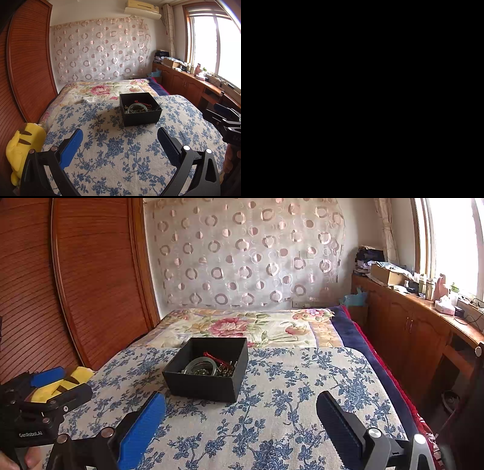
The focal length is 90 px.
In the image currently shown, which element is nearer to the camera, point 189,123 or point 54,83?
point 189,123

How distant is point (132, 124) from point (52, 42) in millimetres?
2393

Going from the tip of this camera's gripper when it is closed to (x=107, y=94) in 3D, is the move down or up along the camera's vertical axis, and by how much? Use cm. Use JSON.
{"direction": "up", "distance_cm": 13.5}

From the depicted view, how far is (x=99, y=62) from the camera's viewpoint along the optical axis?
1.895 metres

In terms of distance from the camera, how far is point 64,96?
97.9 cm

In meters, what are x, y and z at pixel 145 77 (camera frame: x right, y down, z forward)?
(0.613, -0.626, 2.188)

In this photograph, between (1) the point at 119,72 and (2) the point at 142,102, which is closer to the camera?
(2) the point at 142,102

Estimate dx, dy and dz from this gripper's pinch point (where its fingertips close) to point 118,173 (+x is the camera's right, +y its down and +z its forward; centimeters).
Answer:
(-0.4, 12.9, 3.9)

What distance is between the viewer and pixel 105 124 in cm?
30.8

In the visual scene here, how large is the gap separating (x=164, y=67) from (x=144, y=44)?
2.423 feet

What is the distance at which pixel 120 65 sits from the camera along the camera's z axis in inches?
79.87

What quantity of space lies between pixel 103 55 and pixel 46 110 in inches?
63.06

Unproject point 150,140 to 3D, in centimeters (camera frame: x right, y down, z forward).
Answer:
(8.9, 11.1, 24.9)

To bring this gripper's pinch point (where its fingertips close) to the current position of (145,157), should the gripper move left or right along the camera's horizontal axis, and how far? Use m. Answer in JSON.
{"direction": "right", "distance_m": 0.066}

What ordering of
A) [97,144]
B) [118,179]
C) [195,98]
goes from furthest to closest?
[195,98] > [97,144] > [118,179]

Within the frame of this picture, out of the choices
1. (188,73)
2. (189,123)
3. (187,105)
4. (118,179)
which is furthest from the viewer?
(188,73)

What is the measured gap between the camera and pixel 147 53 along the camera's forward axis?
194.8cm

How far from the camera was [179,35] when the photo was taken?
1.367 metres

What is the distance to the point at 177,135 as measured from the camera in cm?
25.3

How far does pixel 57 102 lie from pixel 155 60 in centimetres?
224.1

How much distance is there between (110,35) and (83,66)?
3.023ft

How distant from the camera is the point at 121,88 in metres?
1.251

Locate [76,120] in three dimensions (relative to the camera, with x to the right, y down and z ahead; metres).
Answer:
(-0.169, 0.068, 0.322)

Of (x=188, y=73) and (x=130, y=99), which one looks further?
(x=188, y=73)

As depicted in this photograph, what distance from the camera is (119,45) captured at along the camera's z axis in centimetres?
177.1

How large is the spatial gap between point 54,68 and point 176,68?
2644 mm

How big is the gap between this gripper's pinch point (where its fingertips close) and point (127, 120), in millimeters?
156
